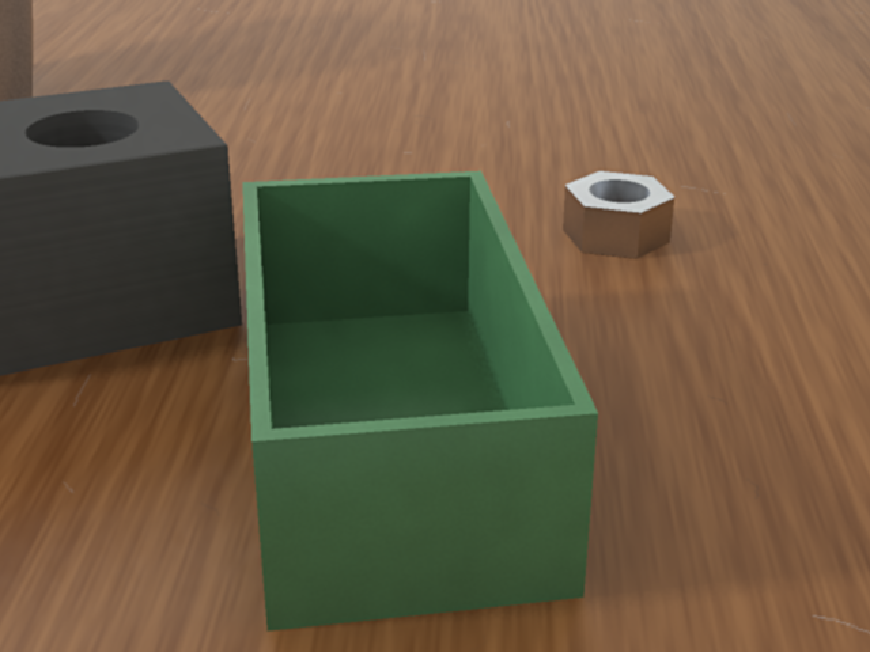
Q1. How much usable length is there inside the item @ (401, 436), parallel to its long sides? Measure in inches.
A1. 4.7

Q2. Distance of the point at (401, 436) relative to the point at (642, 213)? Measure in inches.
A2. 7.4

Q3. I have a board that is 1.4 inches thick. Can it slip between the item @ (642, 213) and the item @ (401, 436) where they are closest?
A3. yes

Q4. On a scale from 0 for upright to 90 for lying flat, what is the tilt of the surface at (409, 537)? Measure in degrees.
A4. 0

